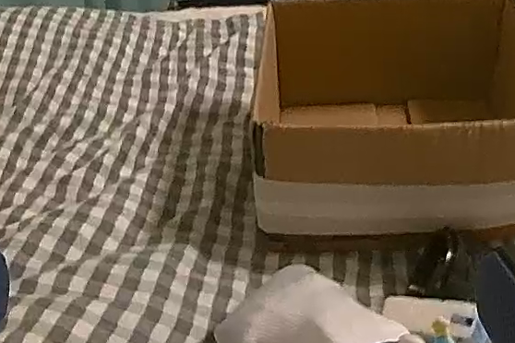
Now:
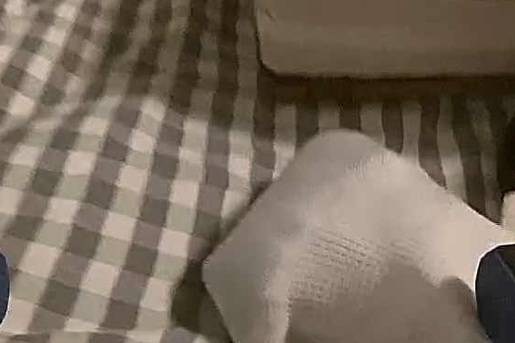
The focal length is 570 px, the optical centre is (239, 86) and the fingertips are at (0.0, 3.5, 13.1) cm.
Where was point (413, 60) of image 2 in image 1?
[352, 225]
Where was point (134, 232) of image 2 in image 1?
[179, 312]
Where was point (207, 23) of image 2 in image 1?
[225, 202]
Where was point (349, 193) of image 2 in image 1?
[292, 292]
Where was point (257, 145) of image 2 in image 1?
[252, 275]
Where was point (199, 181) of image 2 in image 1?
[215, 293]
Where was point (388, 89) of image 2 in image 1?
[337, 244]
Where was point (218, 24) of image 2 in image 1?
[232, 203]
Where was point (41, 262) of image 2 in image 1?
[132, 320]
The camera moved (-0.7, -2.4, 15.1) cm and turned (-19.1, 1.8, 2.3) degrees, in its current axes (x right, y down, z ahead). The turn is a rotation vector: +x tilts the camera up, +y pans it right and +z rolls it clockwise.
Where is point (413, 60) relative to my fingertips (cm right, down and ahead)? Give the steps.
Match in image 1: (352, 225)
Lens distortion: small
Corrected for the turn = (352, 225) rotated by (19.1, -1.8, -2.3) degrees = (333, 28)
Disparity in x = 333 - 413 = -80 px
Pixels from centre = 333 - 239 = 94 px
Depth = (focal length * move right - pixels from centre * move ahead) / disparity = (570 * (-0.7) - 94 * 15.1) / (-80) = (-399 - 1419.4) / (-80) = -1818.4 / (-80) = 22.7 cm
Right of the camera ≈ 7.2 cm
Down from the camera ≈ -1.1 cm
Offset = (right, down, depth) - fingertips = (7.2, -1.1, 22.7) - (0.0, 3.5, 13.1) = (7.2, -4.6, 9.6) cm
Is that point where the fingertips would close? no
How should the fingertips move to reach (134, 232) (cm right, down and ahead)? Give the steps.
Match in image 1: (179, 312)
Lens distortion: too large to triangulate
Estimated depth ≈ 17.5 cm
Right of the camera ≈ -3.4 cm
Down from the camera ≈ 4.6 cm
Offset = (right, down, depth) - fingertips = (-3.4, 4.6, 17.5) - (0.0, 3.5, 13.1) = (-3.4, 1.1, 4.4) cm
Is that point where the fingertips would close? no
